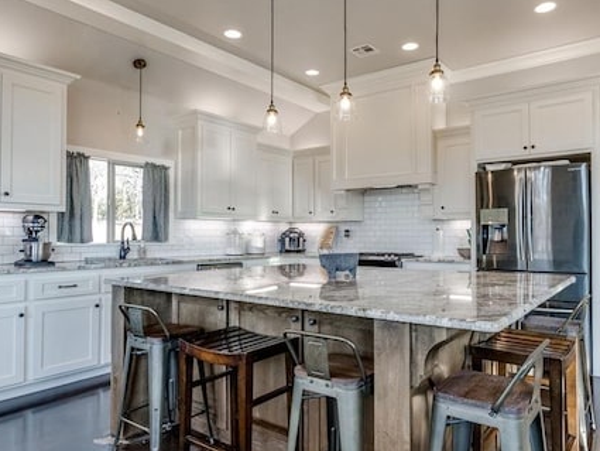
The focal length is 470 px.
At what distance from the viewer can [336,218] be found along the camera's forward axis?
5.91m

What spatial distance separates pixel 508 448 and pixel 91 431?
242 cm

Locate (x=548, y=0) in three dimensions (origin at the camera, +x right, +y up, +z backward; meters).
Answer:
(1.84, 1.66, -3.36)

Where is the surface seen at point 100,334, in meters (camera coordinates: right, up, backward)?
(-1.58, -0.87, -3.87)

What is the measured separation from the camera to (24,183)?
371 cm

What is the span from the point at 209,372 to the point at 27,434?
117cm

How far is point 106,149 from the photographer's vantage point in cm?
466

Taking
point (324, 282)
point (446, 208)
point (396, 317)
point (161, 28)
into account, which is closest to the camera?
point (396, 317)

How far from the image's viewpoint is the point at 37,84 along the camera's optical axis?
374cm

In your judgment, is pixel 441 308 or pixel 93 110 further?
pixel 93 110

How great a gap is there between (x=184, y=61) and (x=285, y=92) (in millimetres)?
1388

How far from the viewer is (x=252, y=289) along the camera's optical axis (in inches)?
86.2

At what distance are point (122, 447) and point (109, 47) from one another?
3.21 meters

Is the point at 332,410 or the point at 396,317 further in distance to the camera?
the point at 332,410

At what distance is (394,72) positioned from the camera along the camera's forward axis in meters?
4.92

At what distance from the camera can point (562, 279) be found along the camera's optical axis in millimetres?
2419

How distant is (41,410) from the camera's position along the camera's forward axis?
323 centimetres

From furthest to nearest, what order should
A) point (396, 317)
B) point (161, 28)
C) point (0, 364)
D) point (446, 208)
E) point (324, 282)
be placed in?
point (446, 208) > point (161, 28) > point (0, 364) > point (324, 282) > point (396, 317)

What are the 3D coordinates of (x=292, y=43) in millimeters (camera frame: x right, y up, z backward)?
(-57, 1678, -4332)

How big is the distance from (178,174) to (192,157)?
0.89 feet

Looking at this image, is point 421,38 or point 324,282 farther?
point 421,38

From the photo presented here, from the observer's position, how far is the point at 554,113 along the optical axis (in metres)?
3.77

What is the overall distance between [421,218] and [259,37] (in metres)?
2.66
